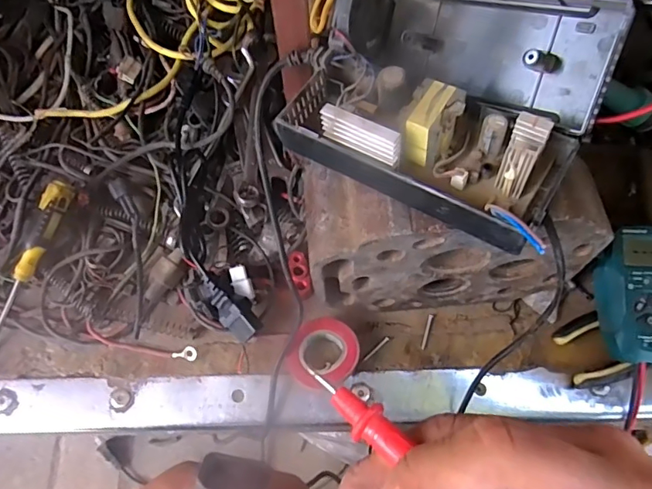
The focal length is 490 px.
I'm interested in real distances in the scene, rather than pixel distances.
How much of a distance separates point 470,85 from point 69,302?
0.382 metres

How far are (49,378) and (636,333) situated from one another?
48.3 centimetres

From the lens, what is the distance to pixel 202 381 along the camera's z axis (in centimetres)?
42.1

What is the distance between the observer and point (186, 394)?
419mm

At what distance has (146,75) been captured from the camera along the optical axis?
19.59 inches

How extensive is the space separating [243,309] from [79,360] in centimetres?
15.5

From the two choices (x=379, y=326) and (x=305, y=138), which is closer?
(x=305, y=138)

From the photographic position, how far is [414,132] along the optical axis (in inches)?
10.97

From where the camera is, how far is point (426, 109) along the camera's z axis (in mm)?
277

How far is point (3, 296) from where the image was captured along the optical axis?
1.465ft

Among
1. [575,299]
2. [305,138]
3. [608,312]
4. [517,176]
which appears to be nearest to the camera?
[517,176]

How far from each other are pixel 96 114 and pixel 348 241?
1.053ft

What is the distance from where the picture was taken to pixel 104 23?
0.531m

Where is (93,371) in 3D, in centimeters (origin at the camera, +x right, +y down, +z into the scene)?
(-20.2, 11.0, 42.7)

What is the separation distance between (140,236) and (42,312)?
0.350 feet

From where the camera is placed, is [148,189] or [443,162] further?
[148,189]

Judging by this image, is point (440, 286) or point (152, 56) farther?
point (152, 56)

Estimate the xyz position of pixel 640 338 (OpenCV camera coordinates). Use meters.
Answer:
(0.241, 0.072, 0.377)

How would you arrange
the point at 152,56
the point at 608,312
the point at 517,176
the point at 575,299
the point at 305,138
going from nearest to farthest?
1. the point at 517,176
2. the point at 305,138
3. the point at 608,312
4. the point at 575,299
5. the point at 152,56

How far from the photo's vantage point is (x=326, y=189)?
343mm

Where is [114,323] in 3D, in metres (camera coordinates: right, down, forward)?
(-0.188, 0.071, 0.440)

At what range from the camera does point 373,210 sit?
0.312m

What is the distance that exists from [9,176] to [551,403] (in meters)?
0.544
